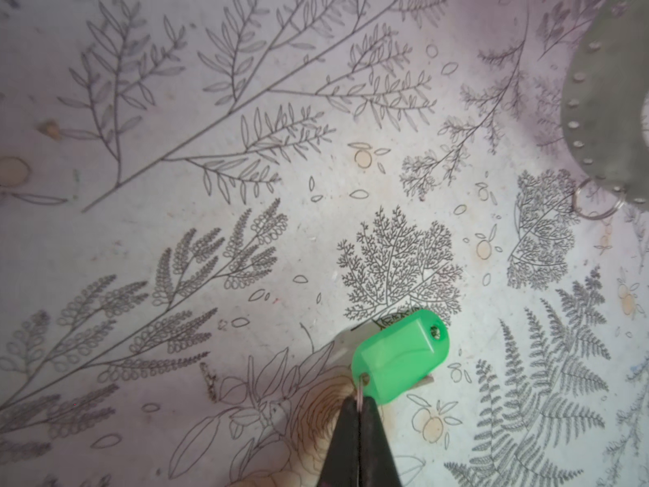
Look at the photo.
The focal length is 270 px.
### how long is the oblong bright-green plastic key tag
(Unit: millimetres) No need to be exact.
about 37 millimetres

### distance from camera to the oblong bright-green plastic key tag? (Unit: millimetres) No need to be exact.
about 103 millimetres

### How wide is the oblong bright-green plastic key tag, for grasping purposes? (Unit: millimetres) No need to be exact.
about 23 millimetres

